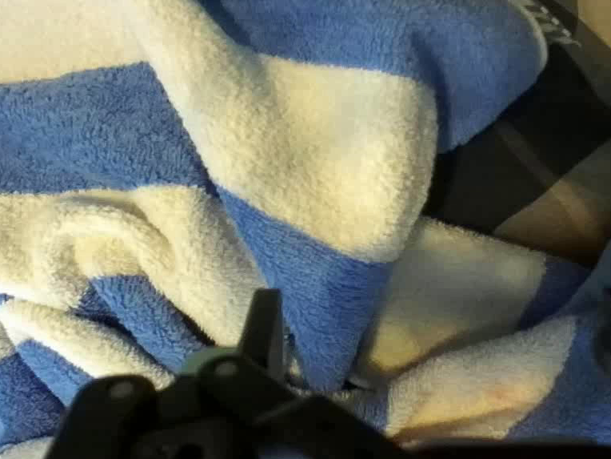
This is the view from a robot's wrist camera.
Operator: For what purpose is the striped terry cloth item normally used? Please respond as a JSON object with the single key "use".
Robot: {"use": "drying the body or hands"}
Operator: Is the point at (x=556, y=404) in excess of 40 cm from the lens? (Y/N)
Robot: N.
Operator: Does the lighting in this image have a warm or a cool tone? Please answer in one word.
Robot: Warm
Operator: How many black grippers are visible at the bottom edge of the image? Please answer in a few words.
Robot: One gripper
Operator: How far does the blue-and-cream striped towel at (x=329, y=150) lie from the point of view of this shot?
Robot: 22.3 cm.
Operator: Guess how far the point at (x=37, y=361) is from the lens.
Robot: 26.6 cm.
